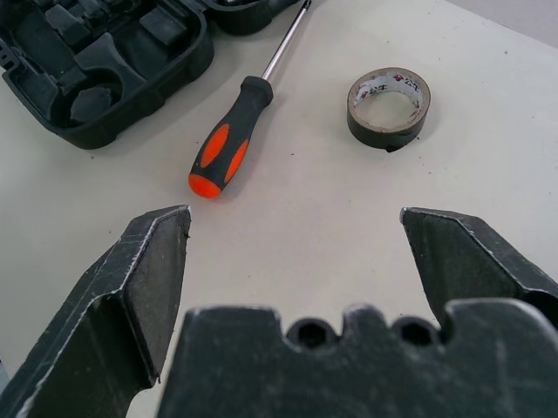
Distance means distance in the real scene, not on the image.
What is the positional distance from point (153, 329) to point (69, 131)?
22.2cm

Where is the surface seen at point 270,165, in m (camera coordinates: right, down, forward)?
(-0.004, -0.028, 0.234)

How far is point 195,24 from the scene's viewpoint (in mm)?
266

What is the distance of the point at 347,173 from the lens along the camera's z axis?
0.22 m

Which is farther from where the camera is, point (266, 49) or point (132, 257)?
point (266, 49)

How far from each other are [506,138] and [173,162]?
22.0 centimetres

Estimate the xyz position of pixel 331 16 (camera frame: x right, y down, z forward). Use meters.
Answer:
(0.045, -0.156, 0.280)

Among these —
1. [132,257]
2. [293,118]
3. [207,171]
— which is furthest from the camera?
[293,118]

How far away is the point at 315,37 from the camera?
10.74 inches

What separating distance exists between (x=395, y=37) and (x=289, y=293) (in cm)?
20.8

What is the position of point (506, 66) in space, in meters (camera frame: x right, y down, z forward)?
(0.158, -0.097, 0.236)

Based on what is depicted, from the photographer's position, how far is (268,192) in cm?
22.6

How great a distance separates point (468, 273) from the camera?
7.2cm

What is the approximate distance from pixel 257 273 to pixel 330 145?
98mm

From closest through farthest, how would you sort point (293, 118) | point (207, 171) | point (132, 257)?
point (132, 257), point (207, 171), point (293, 118)

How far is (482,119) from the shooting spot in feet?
0.73

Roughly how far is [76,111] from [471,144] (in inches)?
10.96

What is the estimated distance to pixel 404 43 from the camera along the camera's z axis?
10.14 inches

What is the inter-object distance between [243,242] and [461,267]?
6.06 inches

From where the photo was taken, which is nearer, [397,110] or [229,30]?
[397,110]

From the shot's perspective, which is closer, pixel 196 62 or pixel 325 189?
pixel 325 189

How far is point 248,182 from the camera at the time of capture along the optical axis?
0.761 feet

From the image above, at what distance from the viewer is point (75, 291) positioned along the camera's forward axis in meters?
0.06
